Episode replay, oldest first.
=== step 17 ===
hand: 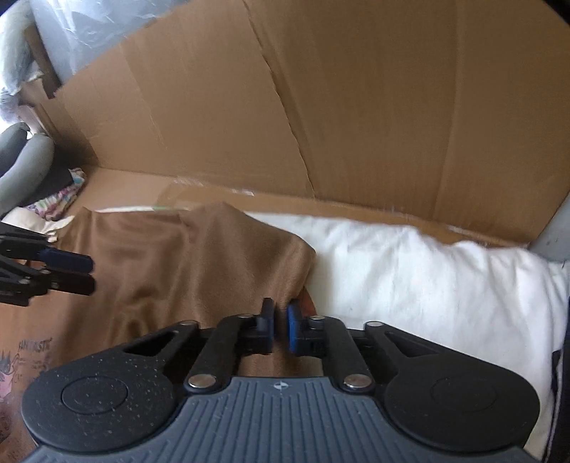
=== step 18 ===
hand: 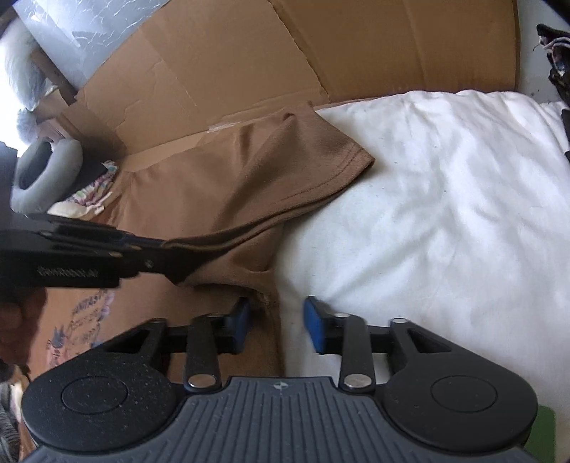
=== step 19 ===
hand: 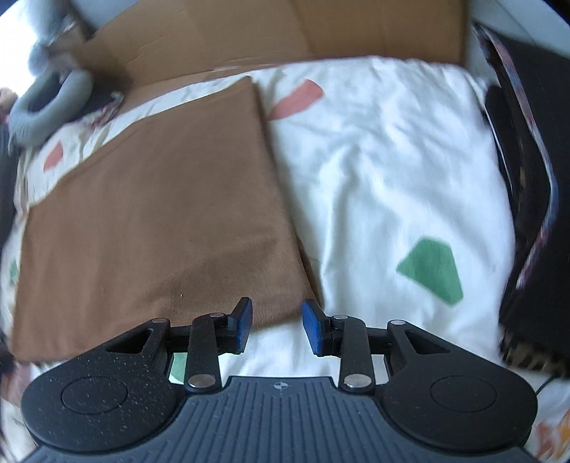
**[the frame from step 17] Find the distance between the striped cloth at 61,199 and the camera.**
391 millimetres.

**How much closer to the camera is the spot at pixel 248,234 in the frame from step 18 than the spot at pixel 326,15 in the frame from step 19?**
96 millimetres.

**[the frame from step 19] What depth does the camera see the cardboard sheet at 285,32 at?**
312 millimetres.

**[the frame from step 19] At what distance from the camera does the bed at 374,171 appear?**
218 millimetres.

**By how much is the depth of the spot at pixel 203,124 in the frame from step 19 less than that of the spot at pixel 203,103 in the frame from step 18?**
47 millimetres.

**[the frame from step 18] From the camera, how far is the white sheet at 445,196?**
141 millimetres.

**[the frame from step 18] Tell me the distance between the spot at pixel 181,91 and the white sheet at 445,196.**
376 millimetres.

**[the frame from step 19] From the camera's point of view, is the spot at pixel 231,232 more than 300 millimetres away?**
No.

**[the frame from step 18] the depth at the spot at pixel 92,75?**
331 millimetres.

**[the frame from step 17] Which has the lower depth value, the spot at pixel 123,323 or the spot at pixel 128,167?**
The spot at pixel 123,323.

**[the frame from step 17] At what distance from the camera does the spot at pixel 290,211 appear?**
252 millimetres.

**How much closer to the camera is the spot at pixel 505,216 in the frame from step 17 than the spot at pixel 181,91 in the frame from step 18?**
185 millimetres.

